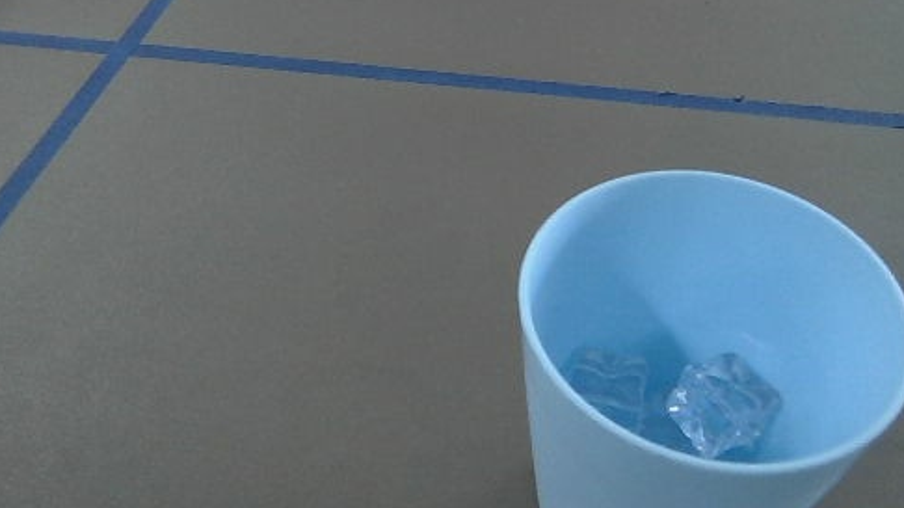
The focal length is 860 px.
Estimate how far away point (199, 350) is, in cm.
26.7
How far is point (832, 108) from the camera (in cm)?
36.2
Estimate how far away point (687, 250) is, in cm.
20.9
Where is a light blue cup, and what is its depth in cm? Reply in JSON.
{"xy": [676, 268], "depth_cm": 21.2}
